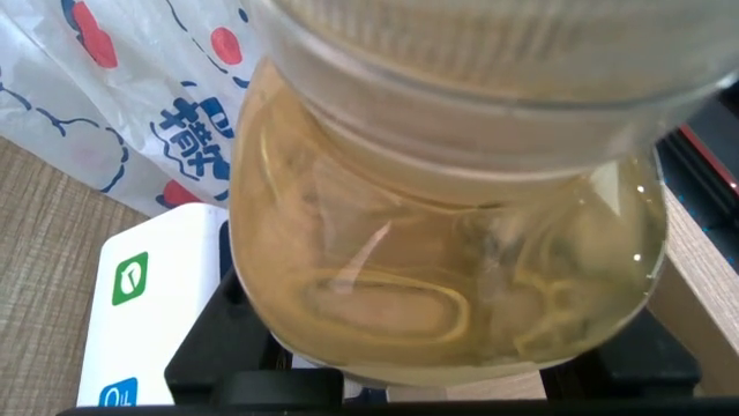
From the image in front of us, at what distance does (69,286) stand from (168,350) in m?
0.053

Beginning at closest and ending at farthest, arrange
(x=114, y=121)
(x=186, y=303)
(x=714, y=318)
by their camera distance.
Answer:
(x=186, y=303)
(x=114, y=121)
(x=714, y=318)

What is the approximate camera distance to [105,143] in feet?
0.525

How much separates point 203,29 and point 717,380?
368 mm

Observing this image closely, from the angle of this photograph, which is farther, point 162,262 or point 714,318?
point 714,318

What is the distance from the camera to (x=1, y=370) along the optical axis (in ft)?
0.364

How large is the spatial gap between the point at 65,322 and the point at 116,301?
19mm

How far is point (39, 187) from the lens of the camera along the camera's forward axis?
144 millimetres

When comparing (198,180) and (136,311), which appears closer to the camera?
(136,311)

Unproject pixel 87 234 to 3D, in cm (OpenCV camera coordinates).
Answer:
(-11.5, 1.2, 15.2)

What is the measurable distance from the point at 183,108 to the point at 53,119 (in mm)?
48

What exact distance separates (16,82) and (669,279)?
15.21 inches

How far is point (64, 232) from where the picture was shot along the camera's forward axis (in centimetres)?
14.4

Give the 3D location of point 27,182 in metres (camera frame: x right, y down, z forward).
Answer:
(-0.130, -0.009, 0.141)

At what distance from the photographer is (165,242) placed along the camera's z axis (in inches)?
5.41

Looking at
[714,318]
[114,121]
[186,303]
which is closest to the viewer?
[186,303]

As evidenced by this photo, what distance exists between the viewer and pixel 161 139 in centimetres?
17.0

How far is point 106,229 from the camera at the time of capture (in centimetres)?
16.0

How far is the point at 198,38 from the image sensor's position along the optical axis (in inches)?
5.73

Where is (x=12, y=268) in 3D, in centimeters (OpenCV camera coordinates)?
(-12.0, 2.2, 12.4)

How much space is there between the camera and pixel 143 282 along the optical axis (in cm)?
13.1

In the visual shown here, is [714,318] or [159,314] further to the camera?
[714,318]
